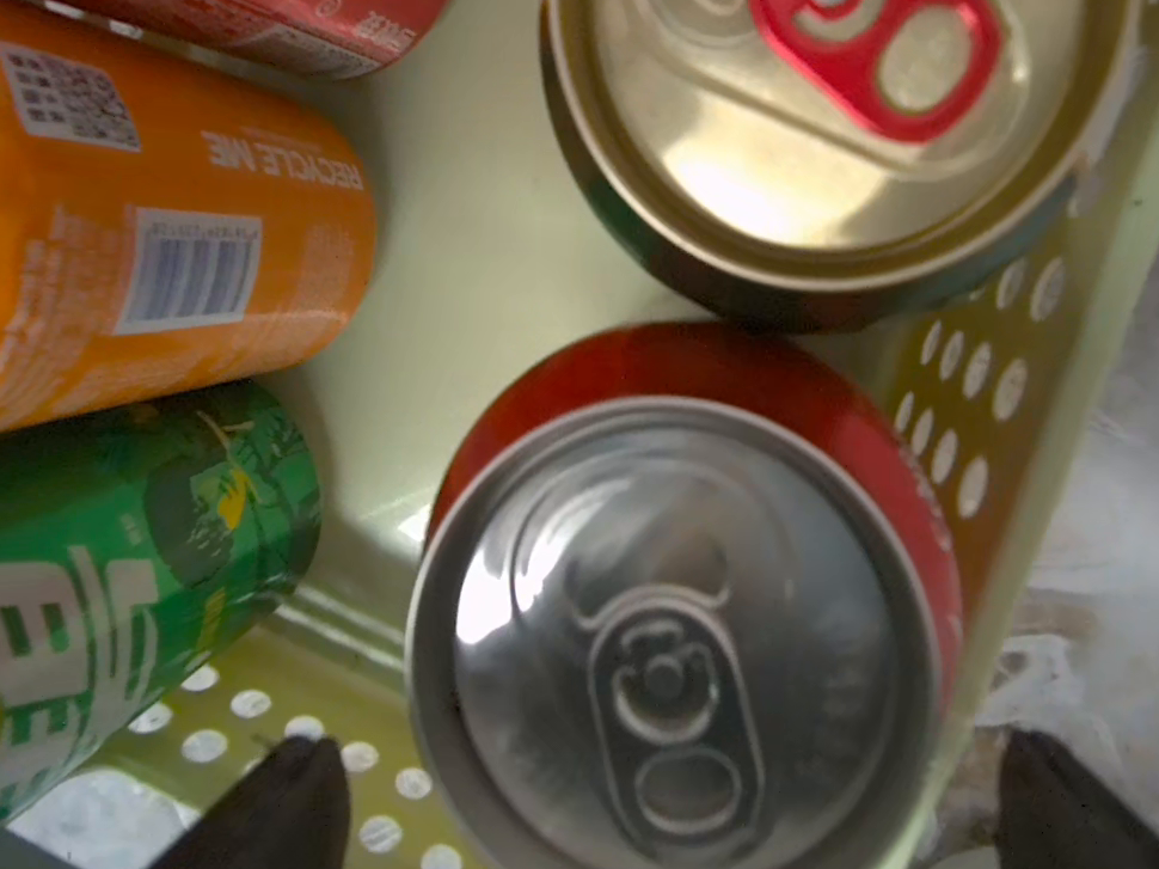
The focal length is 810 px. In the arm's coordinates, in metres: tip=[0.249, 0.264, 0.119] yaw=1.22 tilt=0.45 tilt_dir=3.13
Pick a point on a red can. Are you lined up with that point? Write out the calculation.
Red can: at (684, 612)
Spot straight below the gripper: (677, 777)
Gap right in the picture ≈ 0.003 m
Gap up in the picture ≈ 0.024 m
Picture right, in the arm's axes = (cos(yaw), sin(yaw)) = (cos(1.22), sin(1.22)) = (0.344, 0.939)
Picture up, in the arm's axes = (-sin(yaw), cos(yaw)) = (-0.939, 0.344)
Move = gap right × picture right + gap up × picture up = 0.003 × (0.344, 0.939) + 0.024 × (-0.939, 0.344) = (-0.022, 0.011) m
Target = tip + move = (0.249, 0.264) + (-0.022, 0.011) = (0.227, 0.275) m
Distance to move = √((-0.022)² + 0.011²) = 0.025 m
Lined up (within 0.02 m)? 0.025 ≥ 0.02, so no
